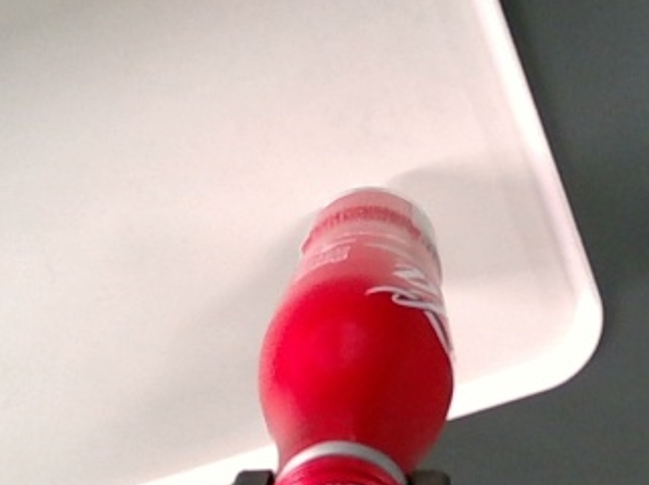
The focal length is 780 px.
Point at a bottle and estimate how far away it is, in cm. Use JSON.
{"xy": [356, 360], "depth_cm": 16.6}
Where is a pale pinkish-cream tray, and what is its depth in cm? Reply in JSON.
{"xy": [29, 166], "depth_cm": 32.6}
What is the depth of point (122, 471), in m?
0.361
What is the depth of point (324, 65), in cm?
30.5
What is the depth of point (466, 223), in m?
0.317
